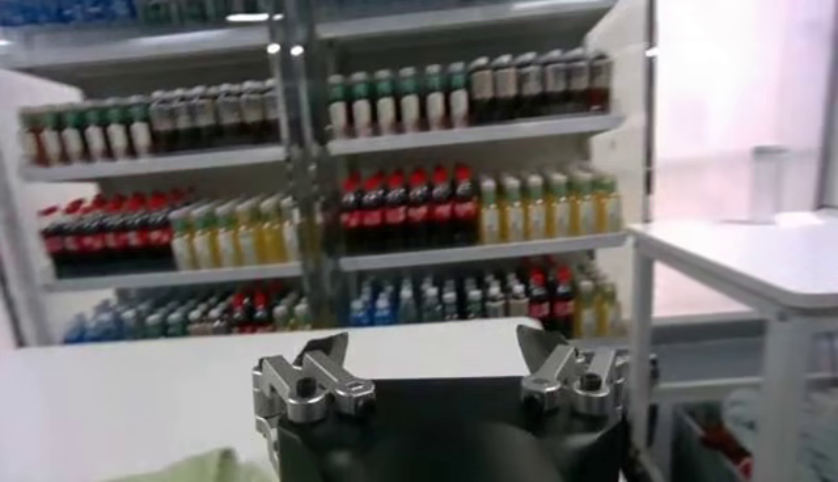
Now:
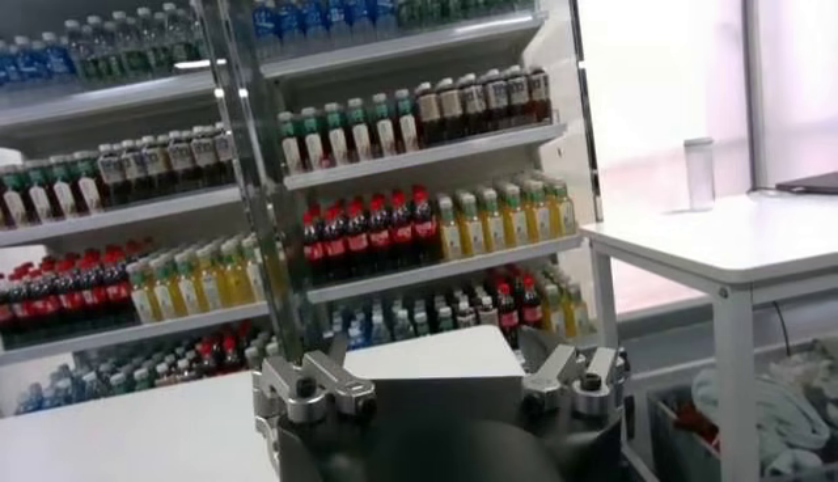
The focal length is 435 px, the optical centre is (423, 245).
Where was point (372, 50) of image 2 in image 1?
[431, 18]
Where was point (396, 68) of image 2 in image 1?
[454, 40]
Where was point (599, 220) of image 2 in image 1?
[648, 221]
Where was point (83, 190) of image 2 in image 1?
[134, 134]
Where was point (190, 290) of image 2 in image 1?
[227, 243]
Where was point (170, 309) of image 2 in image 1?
[207, 260]
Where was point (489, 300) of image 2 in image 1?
[520, 289]
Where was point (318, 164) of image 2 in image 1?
[364, 131]
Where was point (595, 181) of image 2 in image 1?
[647, 179]
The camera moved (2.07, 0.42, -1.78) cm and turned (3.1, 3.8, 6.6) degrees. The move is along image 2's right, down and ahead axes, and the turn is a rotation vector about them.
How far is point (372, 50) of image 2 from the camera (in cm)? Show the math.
Match in image 1: (431, 18)
Lens distortion: small
Corrected for the turn = (431, 18) rotated by (-3.1, -3.8, -6.6) degrees = (378, 49)
Disparity in x = 378 − 372 = 6 px, too small to triangulate
Depth ≈ 129.9 cm
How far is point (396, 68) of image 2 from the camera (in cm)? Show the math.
Match in image 1: (454, 40)
Lens distortion: small
Corrected for the turn = (454, 40) rotated by (-3.1, -3.8, -6.6) degrees = (403, 68)
Disparity in x = 403 − 396 = 7 px, too small to triangulate
Depth ≈ 150.4 cm
